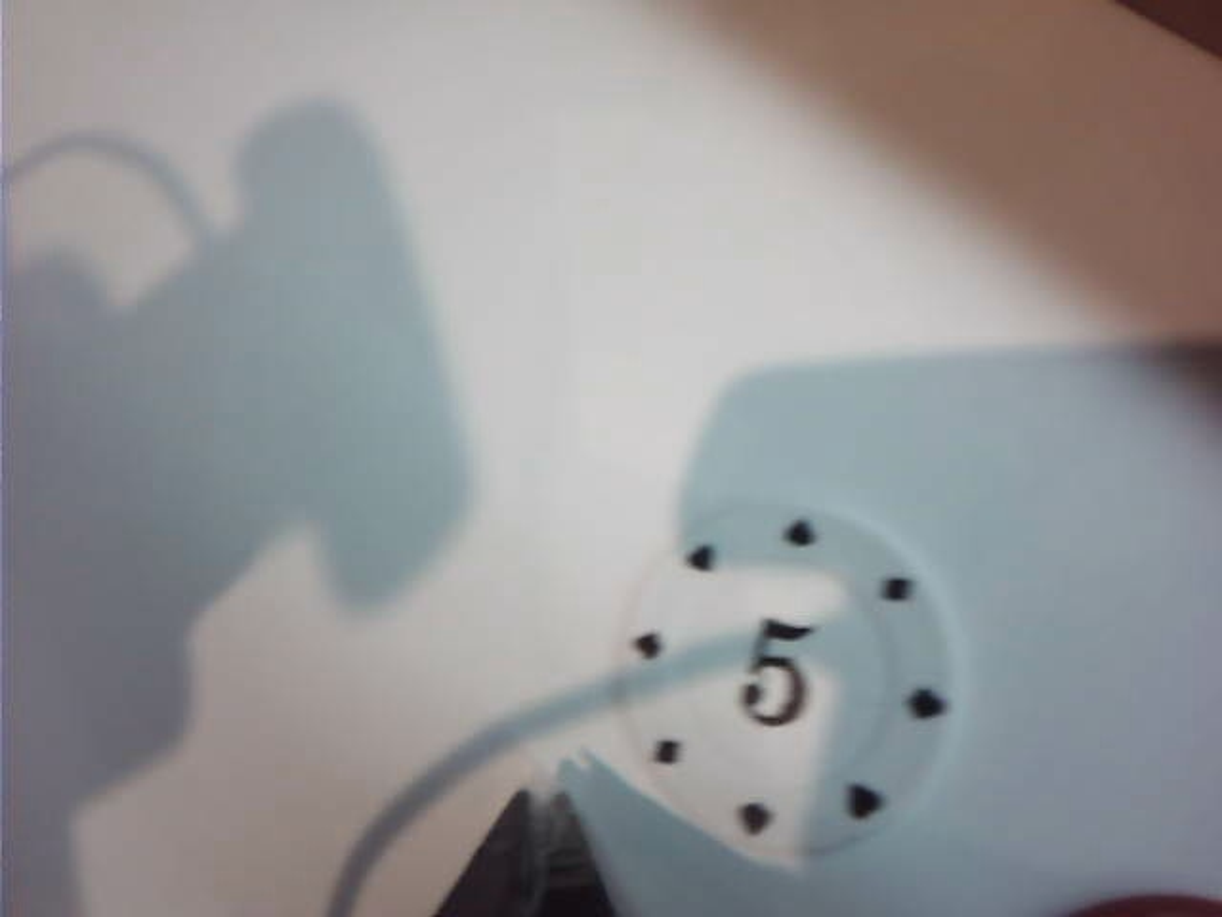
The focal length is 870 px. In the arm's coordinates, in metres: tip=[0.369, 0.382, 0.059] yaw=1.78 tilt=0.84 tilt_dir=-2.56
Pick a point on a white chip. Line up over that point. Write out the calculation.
White chip: pixel (787, 669)
Going straight down, the gripper lands at: (599, 776)
Offset right in the image ≈ 0.024 m
Offset up in the image ≈ 0.013 m
Image right, in the arm's axes = (cos(yaw), sin(yaw)) = (cos(1.78), sin(1.78)) = (-0.208, 0.978)
Image up, in the arm's axes = (-sin(yaw), cos(yaw)) = (-0.978, -0.208)
Move = offset right · image right + offset up · image up = 0.024 · (-0.208, 0.978) + 0.013 · (-0.978, -0.208) = (-0.018, 0.021) m
Target = tip + move = (0.369, 0.382) + (-0.018, 0.021) = (0.351, 0.403) m
Distance to move = √((-0.018)² + 0.021²) = 0.028 m
Lined up already (within 0.02 m)? 0.028 ≥ 0.02, so no
